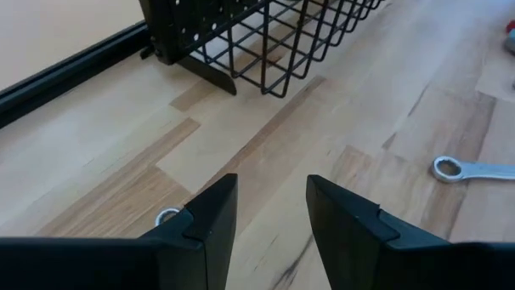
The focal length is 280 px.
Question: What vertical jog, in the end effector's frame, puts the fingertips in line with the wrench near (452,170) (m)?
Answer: Down 0.036 m

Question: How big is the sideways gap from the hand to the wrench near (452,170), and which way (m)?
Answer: Right 0.144 m

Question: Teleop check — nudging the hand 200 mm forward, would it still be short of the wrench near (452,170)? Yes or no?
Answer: No

